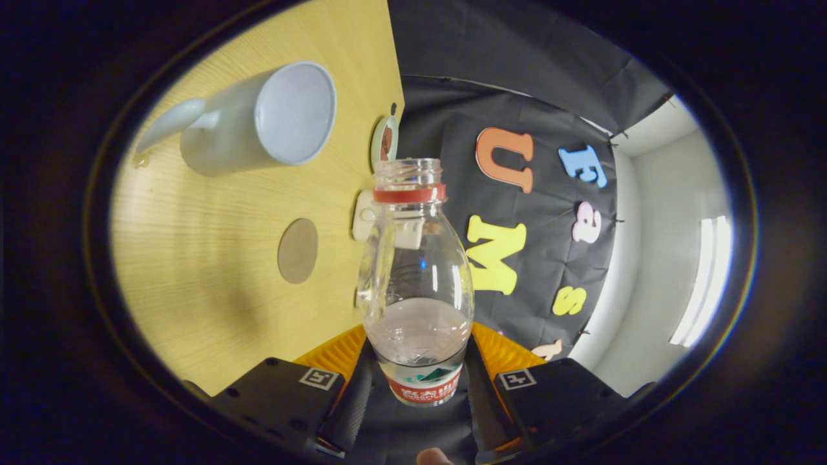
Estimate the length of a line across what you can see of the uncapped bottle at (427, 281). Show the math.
Actual size ≈ 5.5 cm
Opposite edges: (357, 285), (471, 280)
Size in the image = sqrt((471 - 357)^2 + (285 - 280)^2) = 114 px
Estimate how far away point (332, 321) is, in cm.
41.5
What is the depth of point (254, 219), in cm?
18.0
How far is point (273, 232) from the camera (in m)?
0.217
